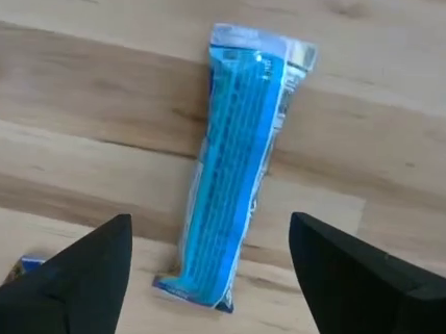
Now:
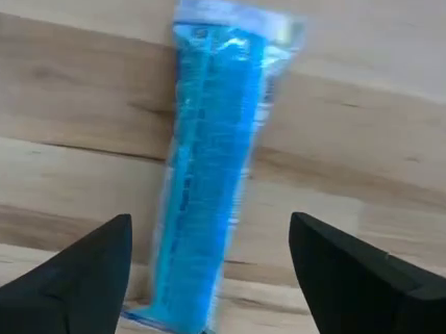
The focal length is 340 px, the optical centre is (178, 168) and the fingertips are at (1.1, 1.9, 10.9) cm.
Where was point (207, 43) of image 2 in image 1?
[236, 63]
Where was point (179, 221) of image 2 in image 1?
[206, 207]
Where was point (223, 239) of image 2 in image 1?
[242, 226]
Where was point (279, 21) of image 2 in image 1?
[296, 46]
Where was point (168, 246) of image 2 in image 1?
[196, 228]
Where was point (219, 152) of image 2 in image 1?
[241, 152]
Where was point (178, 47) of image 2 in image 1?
[212, 66]
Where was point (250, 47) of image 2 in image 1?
[272, 67]
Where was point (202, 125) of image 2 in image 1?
[228, 130]
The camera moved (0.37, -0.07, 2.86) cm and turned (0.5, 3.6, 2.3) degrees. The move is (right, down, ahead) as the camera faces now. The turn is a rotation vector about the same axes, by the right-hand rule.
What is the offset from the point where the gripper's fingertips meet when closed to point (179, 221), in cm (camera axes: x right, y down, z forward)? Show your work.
Match in image 1: (206, 207)
Lens distortion: small
With the camera's turn undone = (206, 207) rotated by (-0.5, -3.6, -2.3) degrees = (186, 209)
Parallax in y = 209 - 221 = -12 px
Pixels from centre = 209 - 168 = 41 px
Depth = (focal length * move down - pixels from centre * move ahead) / parallax = (340 * (-0.07) - 41 * 2.86) / (-12) = (-23.8 - 117.26) / (-12) = -141.06 / (-12) = 11.8 cm
Right of the camera = (x - centre x) * depth / focal length = (179 - 178) * 11.8 / 340 = 0.0 cm
Down from the camera = (y - centre y) * depth / focal length = (221 - 168) * 11.8 / 340 = 1.8 cm
From the fingertips = (right, down, depth) - fingertips = (0.0, 1.8, 11.8) - (1.1, 1.9, 10.9) = (-1.1, -0.1, 0.9) cm
Would the fingertips close on that exact spot? maybe
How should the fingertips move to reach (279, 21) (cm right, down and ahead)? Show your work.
Match in image 1: (296, 46)
Lens distortion: small
With the camera's turn undone = (296, 46) rotated by (-0.5, -3.6, -2.3) degrees = (267, 48)
Parallax in y = 48 - 21 = 27 px
Pixels from centre = 48 - 168 = -120 px
Depth = (focal length * move down - pixels from centre * move ahead) / parallax = (340 * (-0.07) - (-120) * 2.86) / 27 = (-23.8 - (-343.2)) / 27 = 319.4 / 27 = 11.8 cm
Right of the camera = (x - centre x) * depth / focal length = (279 - 178) * 11.8 / 340 = 3.5 cm
Down from the camera = (y - centre y) * depth / focal length = (21 - 168) * 11.8 / 340 = -5.1 cm
From the fingertips = (right, down, depth) - fingertips = (3.5, -5.1, 11.8) - (1.1, 1.9, 10.9) = (2.4, -7.0, 0.9) cm
Would the fingertips close on that exact spot? no
